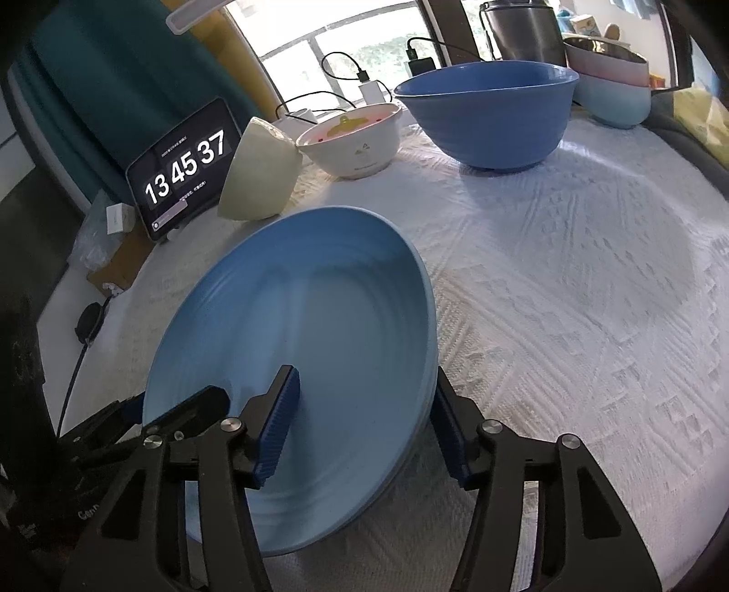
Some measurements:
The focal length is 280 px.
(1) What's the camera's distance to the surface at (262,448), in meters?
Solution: Roughly 0.070 m from the viewpoint.
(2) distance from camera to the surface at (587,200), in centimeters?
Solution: 14.5 cm, roughly.
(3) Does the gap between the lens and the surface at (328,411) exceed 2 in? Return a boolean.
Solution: true
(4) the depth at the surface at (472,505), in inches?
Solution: 3.2 in from the camera.
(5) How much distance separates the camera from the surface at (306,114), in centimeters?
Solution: 35.6 cm.
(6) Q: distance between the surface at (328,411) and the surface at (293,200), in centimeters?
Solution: That's roughly 25.4 cm.
